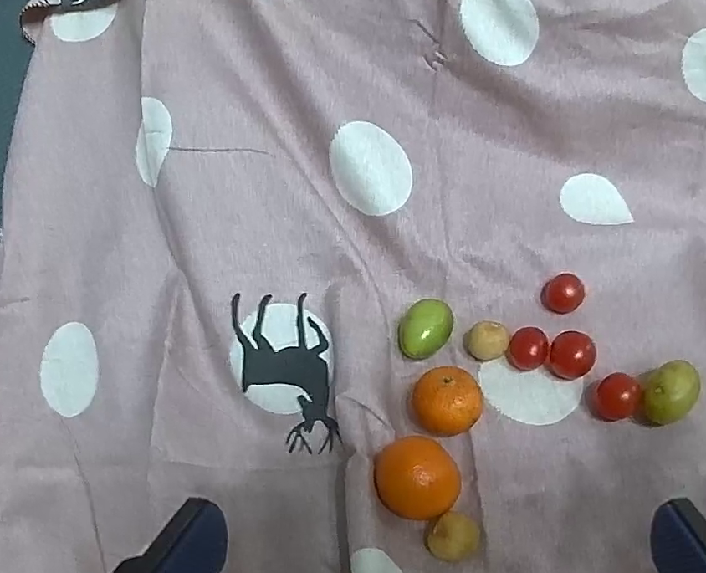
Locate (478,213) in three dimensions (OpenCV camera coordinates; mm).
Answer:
(92, -56, 377)

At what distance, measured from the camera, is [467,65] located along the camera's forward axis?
0.36m

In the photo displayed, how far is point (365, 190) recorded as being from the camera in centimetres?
36.0

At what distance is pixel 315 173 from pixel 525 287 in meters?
0.17

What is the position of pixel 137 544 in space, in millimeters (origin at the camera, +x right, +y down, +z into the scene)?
(-140, 150, 268)

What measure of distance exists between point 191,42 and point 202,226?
0.491 ft

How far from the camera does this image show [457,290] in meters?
0.36

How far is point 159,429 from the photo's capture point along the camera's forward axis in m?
0.29

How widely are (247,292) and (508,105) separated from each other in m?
0.24

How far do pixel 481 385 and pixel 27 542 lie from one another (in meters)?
0.33

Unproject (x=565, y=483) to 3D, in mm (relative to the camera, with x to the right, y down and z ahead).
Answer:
(117, 109, 254)

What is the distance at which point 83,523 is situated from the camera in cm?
28.2

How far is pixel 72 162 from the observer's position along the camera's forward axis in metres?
0.37

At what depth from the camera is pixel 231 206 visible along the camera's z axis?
1.104ft

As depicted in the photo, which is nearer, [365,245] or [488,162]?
[365,245]

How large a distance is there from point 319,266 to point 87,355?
7.32 inches

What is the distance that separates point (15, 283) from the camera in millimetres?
363

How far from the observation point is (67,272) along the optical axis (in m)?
0.37

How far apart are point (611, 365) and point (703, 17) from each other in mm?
318

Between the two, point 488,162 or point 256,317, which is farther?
point 488,162
